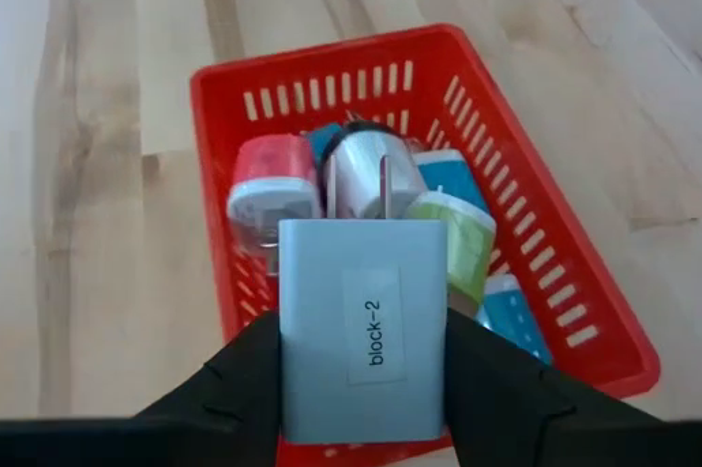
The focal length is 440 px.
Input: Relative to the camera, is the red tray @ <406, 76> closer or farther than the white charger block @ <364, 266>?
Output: farther
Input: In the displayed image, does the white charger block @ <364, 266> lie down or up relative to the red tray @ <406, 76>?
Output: down
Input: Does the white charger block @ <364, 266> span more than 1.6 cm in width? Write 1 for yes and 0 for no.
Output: 1
